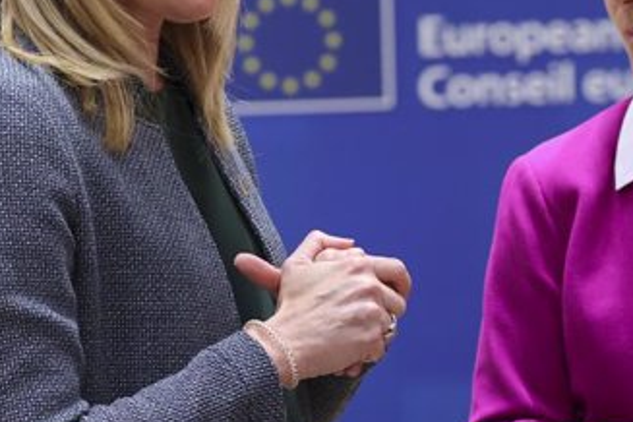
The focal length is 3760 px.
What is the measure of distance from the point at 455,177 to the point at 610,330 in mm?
8116

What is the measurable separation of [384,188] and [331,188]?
0.61 feet

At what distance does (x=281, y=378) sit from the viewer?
14.0 ft

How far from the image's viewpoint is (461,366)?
13338mm

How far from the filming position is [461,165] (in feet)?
43.4

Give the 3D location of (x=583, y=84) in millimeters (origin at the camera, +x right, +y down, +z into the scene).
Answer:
(938, -445, 13197)

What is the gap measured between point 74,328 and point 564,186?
131 centimetres

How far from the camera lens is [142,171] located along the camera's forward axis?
447 centimetres

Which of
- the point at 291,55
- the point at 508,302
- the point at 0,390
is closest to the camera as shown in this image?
the point at 0,390

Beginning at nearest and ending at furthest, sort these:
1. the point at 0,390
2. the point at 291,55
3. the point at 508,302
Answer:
the point at 0,390, the point at 508,302, the point at 291,55

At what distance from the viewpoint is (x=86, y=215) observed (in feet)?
14.0

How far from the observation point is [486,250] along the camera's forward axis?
13312 mm

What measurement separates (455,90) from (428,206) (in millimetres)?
420

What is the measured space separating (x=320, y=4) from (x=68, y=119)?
875cm

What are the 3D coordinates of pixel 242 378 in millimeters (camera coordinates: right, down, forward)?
(-82, 187, 4220)

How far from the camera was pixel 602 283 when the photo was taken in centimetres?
516

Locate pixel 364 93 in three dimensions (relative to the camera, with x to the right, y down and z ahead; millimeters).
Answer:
(169, -409, 13129)

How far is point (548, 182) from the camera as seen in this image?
209 inches

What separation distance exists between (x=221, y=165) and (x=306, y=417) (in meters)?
0.36

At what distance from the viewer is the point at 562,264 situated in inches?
207

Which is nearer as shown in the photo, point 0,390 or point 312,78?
point 0,390

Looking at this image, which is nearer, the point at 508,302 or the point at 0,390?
the point at 0,390

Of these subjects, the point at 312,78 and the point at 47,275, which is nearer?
the point at 47,275
